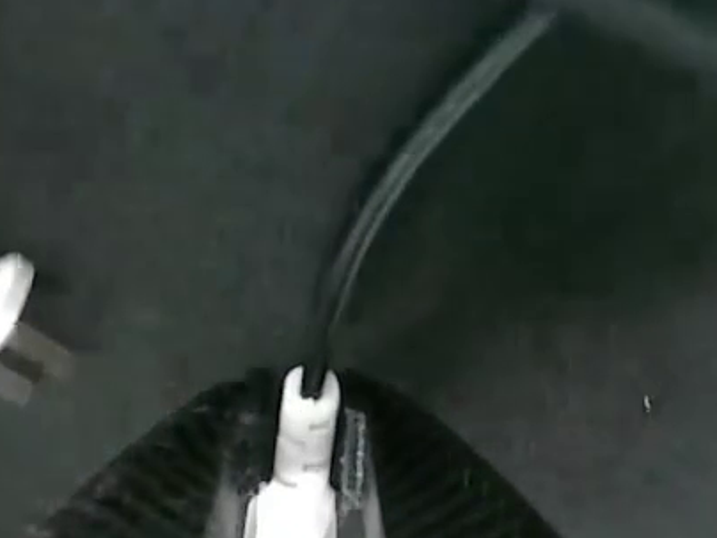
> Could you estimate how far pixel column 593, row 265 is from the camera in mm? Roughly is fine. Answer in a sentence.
Pixel column 593, row 265 is at a depth of 129 millimetres.
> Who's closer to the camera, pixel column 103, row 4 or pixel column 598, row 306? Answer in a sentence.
Of pixel column 103, row 4 and pixel column 598, row 306, the lower depth value goes to pixel column 103, row 4.
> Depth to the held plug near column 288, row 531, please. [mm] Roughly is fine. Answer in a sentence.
The held plug near column 288, row 531 has a depth from the camera of 135 millimetres.
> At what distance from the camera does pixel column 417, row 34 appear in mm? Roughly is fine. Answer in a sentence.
The depth of pixel column 417, row 34 is 100 millimetres.
